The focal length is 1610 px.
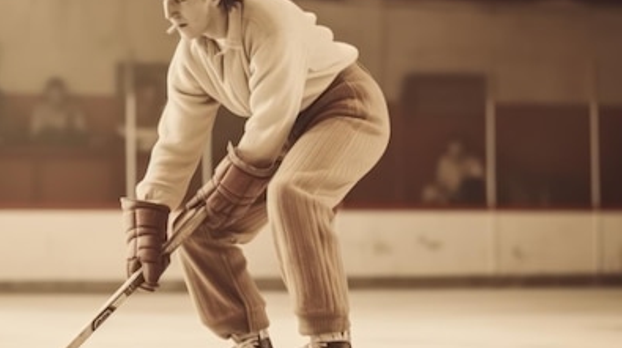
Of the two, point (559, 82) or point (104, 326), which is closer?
point (104, 326)

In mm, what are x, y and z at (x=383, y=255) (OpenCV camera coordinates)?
(627, 709, 13967)

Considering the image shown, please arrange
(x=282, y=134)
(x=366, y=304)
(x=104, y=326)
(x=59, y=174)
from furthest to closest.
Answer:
1. (x=59, y=174)
2. (x=366, y=304)
3. (x=104, y=326)
4. (x=282, y=134)

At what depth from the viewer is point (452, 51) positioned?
18296 mm

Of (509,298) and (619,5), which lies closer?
(509,298)

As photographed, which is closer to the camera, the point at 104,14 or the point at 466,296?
the point at 466,296

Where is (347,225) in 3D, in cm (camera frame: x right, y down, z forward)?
(31, 44, 1379)

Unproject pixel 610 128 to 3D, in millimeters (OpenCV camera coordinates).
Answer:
(3586, -548, 19372)

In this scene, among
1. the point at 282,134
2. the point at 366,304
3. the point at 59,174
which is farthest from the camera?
the point at 59,174

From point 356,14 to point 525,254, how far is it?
4.36 meters

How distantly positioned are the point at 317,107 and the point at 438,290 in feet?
30.3

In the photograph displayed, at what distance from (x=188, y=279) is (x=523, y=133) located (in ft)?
46.7

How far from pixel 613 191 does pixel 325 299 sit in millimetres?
15309

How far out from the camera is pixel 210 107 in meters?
4.81

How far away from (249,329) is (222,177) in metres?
0.53

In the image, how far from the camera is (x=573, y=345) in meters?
7.80

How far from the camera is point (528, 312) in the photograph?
1067 centimetres

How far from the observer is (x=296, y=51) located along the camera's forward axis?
14.8 feet

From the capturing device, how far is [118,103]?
17132 millimetres

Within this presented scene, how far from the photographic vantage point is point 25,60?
16798 mm

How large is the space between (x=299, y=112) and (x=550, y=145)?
14.3 meters

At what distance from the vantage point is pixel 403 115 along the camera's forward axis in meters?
18.0

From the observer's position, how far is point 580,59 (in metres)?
18.9
